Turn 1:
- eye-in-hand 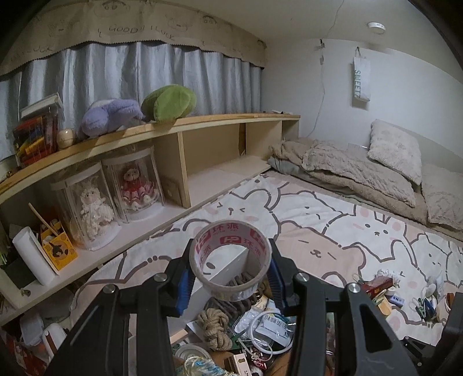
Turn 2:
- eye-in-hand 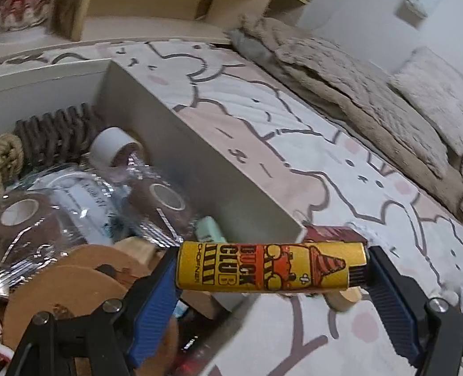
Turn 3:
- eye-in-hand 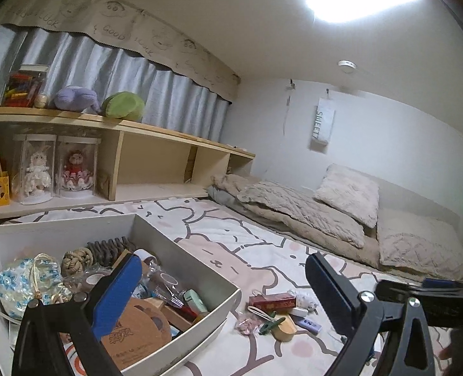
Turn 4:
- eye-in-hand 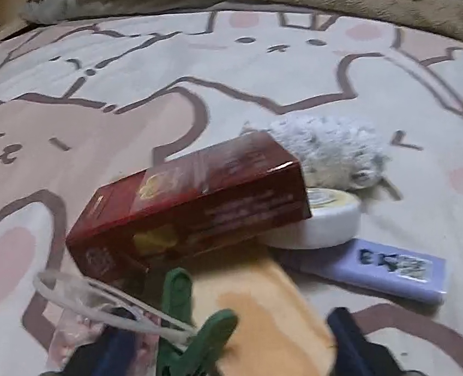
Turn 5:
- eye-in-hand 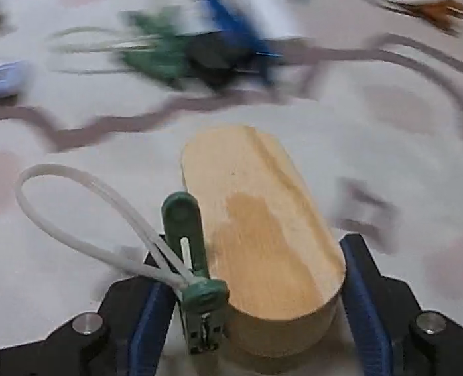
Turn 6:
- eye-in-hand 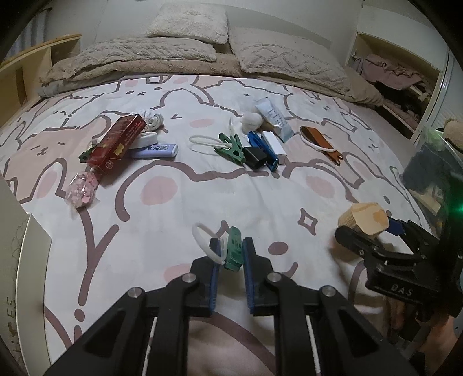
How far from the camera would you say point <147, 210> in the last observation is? 17.5 cm
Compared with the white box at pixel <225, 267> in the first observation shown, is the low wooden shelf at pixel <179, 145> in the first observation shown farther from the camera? yes
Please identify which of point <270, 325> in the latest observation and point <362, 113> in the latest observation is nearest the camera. point <270, 325> in the latest observation
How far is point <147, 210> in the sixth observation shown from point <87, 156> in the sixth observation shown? 15.5 cm
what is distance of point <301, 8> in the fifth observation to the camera 26.1 cm
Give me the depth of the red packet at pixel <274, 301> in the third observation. 32.3 cm
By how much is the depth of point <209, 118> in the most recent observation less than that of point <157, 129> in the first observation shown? 8.7 cm
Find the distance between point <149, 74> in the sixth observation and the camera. 50.6 cm
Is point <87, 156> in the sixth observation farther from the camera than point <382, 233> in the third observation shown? no
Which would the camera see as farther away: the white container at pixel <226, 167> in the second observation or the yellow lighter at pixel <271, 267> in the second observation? the white container
